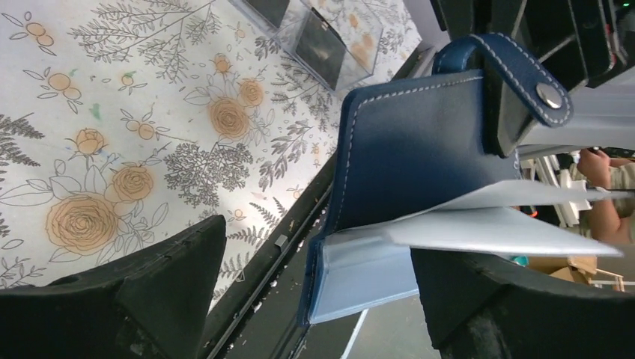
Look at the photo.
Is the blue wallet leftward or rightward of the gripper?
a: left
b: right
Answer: b
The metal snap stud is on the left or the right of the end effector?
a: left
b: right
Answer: b
